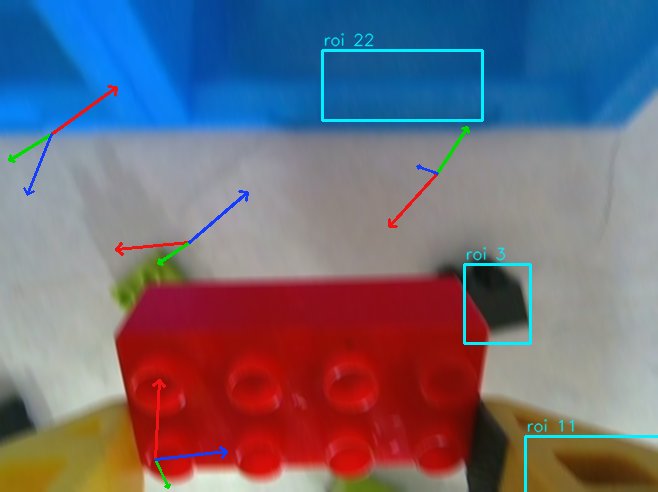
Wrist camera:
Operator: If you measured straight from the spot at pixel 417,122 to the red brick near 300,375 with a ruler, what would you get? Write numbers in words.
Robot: Eleven centimetres.
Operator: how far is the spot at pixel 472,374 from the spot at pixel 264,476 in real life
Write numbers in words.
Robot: Four centimetres.
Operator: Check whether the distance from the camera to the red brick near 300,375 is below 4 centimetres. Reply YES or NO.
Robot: NO.
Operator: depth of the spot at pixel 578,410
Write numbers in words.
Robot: Twenty-four centimetres.
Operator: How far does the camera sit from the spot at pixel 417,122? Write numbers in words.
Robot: Seventeen centimetres.
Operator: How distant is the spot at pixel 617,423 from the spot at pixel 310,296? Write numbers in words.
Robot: Twenty-two centimetres.
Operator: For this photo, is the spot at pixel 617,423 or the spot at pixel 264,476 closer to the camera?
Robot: The spot at pixel 264,476.
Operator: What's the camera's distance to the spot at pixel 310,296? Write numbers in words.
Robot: Nine centimetres.
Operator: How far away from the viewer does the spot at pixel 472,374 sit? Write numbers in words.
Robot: Eight centimetres.
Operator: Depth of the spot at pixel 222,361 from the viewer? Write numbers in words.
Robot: Eight centimetres.
